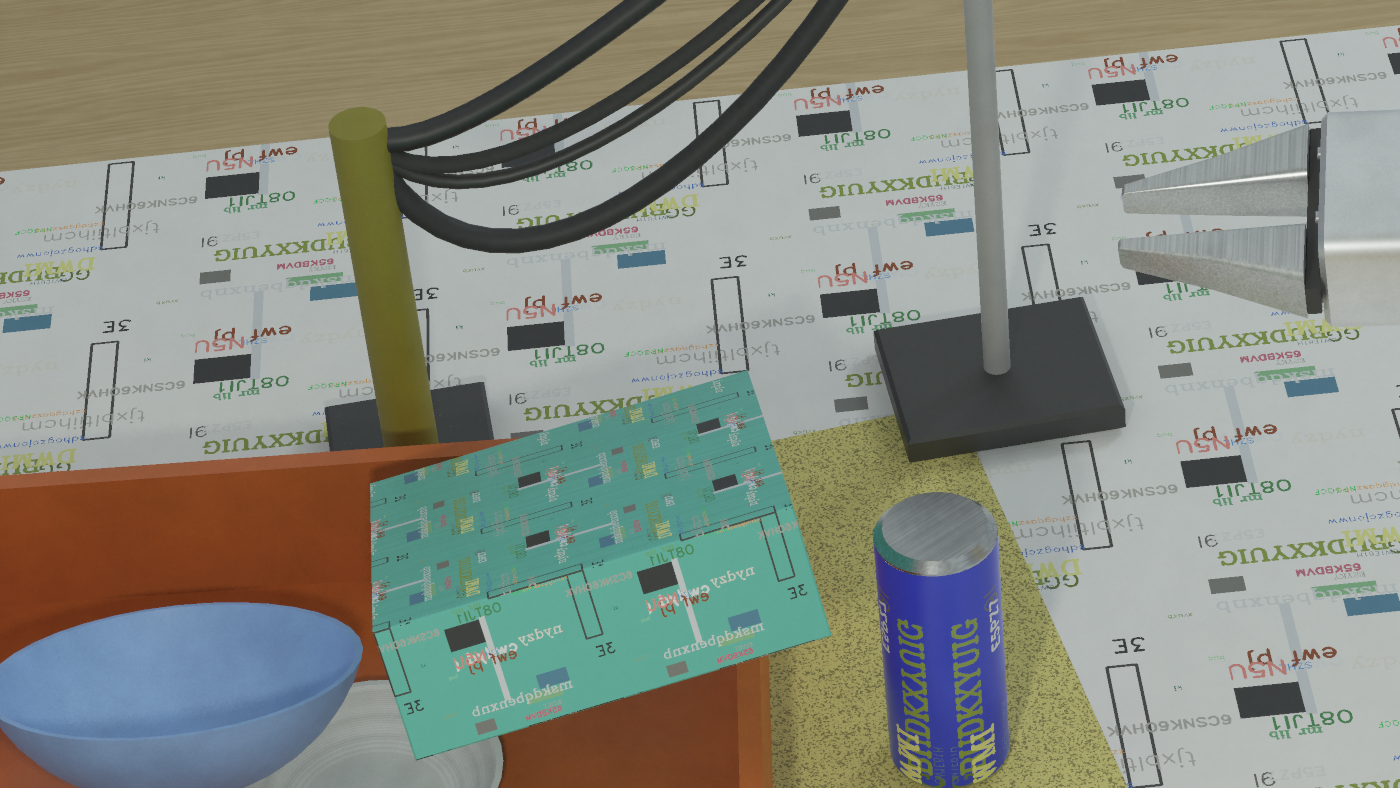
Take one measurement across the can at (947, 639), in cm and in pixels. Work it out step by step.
Physical size: about 5.3 cm
Endpoints: (881, 643), (1003, 636)
Apparent size = sqrt((1003 - 881)^2 + (643 - 636)^2) = 122 px
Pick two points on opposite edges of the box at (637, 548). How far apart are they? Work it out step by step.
Physical size: about 17.7 cm
Endpoints: (373, 628), (791, 502)
Apparent size = sqrt((791 - 373)^2 + (628 - 502)^2) = 437 px
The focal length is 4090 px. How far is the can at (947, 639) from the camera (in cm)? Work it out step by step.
Depth = focal length * physical size / apparent size = 4090 * 5.3 / 122 = 177.7 cm
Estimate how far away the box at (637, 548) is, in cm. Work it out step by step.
Depth = focal length * physical size / apparent size = 4090 * 17.7 / 437 = 165.7 cm
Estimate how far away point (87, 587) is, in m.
1.95
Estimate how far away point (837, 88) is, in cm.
223.7
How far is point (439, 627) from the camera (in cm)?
165.7
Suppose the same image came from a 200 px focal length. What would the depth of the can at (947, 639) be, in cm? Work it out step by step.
Depth = focal length * physical size / apparent size = 200 * 5.3 / 122 = 8.7 cm
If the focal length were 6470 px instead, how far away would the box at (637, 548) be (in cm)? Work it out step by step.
Depth = focal length * physical size / apparent size = 6470 * 17.7 / 437 = 262.1 cm
